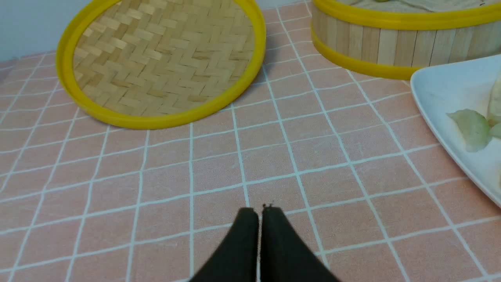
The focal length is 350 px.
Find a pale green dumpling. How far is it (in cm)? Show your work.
Pixel: (470, 120)
Edge pixels: (462, 109), (483, 148)
Size in the image = sqrt((483 - 462)**2 + (148 - 109)**2) = 44 px
True size ~ 4.0 cm
Depth = focal length * true size / size in the image = 350 * 4.0 / 44 = 31.8 cm
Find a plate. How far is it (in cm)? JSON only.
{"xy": [451, 86], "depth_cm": 34.7}
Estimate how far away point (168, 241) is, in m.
0.277
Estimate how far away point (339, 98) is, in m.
0.385
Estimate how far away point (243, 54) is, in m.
0.437
